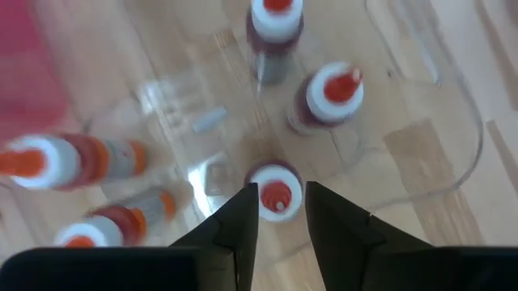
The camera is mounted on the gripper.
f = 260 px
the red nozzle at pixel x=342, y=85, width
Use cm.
1.2cm
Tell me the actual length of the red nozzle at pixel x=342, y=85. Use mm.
18mm
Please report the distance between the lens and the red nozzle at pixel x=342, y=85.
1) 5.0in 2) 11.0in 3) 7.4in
1
